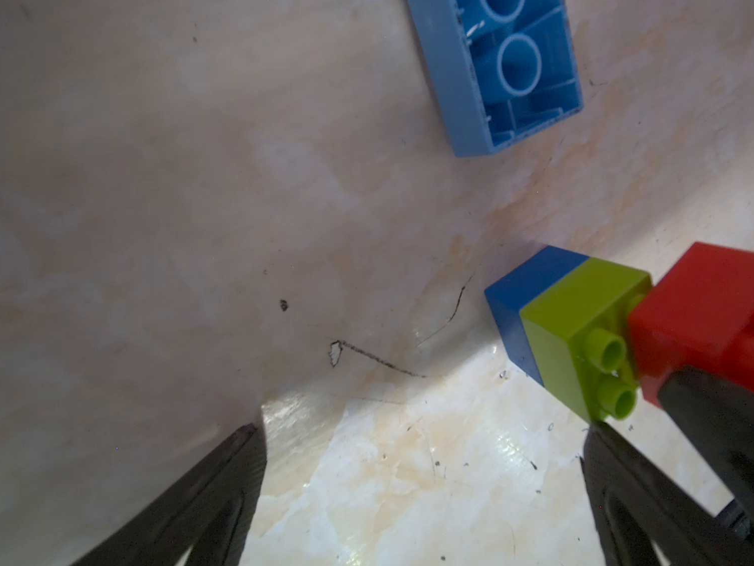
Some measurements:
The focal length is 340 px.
Tell me if the small blue brick at x=521, y=294 is on the right or left side of the gripper as shown in the photo.
Right
The lime brick at x=583, y=319 left of the hand?
No
